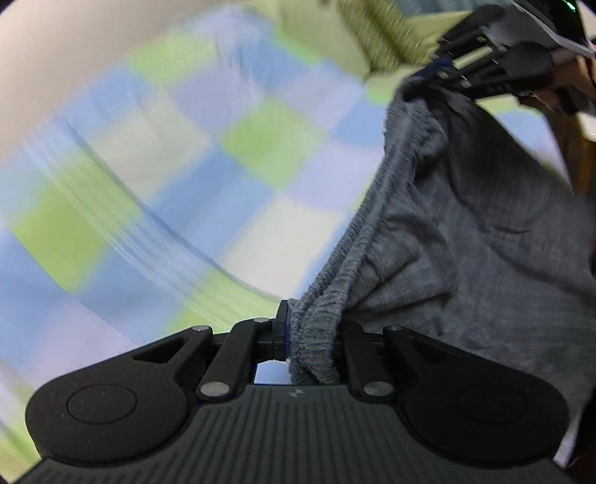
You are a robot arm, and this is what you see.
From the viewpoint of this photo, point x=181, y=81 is 41.0 centimeters away.
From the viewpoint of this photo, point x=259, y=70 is 49.8 centimeters away.
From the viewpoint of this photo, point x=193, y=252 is 40.2 centimeters away.
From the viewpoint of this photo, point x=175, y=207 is 39.6 centimeters away.
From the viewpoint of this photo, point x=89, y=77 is 41.8 centimeters away.
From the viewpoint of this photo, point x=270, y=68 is 51.2 centimeters away.
